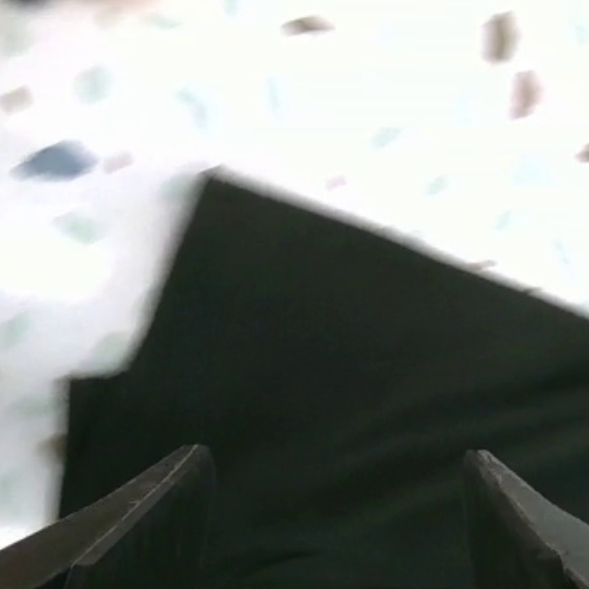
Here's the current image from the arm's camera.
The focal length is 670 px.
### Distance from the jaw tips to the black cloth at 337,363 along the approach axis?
Approximately 7.5 centimeters.

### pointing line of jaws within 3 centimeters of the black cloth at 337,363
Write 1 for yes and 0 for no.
0

